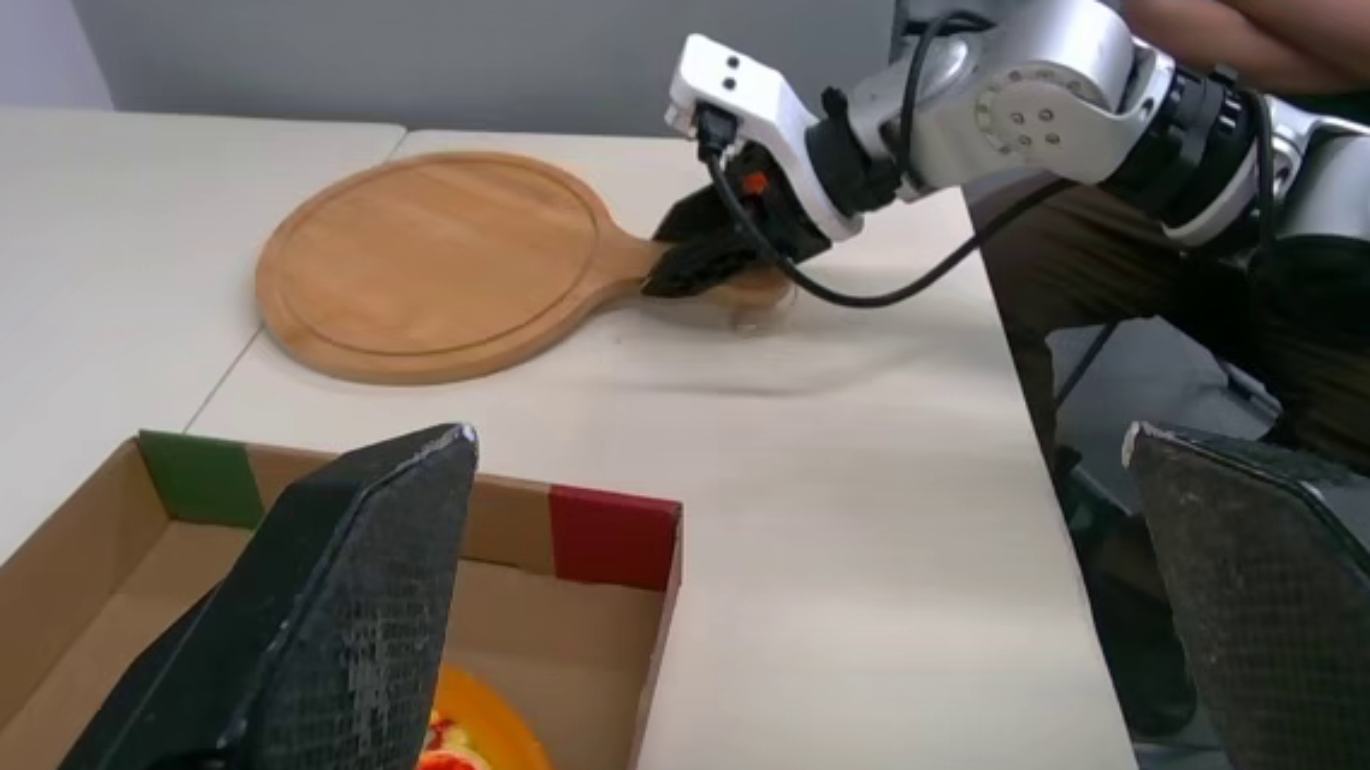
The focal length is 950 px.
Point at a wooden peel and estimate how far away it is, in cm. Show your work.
Pixel: (437, 268)
Edges: (262, 312), (615, 224)
Apparent size = sqrt((615 - 262)^2 + (312 - 224)^2) = 364 px
Physical size ≈ 19.4 cm
Distance from the camera = focal length * physical size / apparent size = 950 * 19.4 / 364 = 50.6 cm
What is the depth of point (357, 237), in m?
0.550
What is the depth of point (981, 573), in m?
0.379
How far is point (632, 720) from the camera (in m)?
0.319
